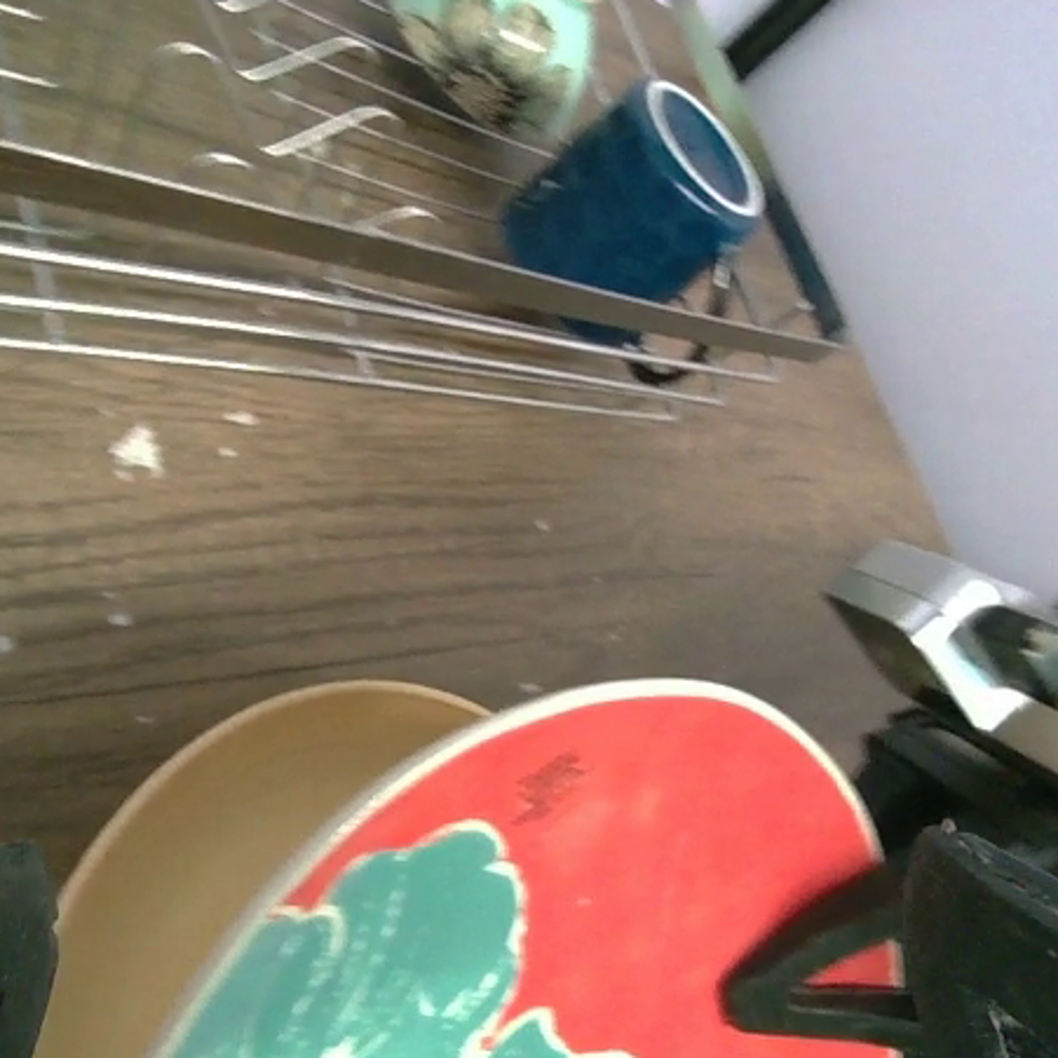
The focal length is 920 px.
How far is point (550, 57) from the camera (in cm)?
44.4
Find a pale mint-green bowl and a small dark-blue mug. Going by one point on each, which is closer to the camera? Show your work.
Pale mint-green bowl: pixel (505, 52), depth ≈ 43.4 cm
Small dark-blue mug: pixel (653, 193), depth ≈ 37.8 cm
Comparison: 37.8 < 43.4
Closer to the camera: small dark-blue mug
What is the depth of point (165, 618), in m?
0.277
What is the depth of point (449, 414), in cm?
39.4
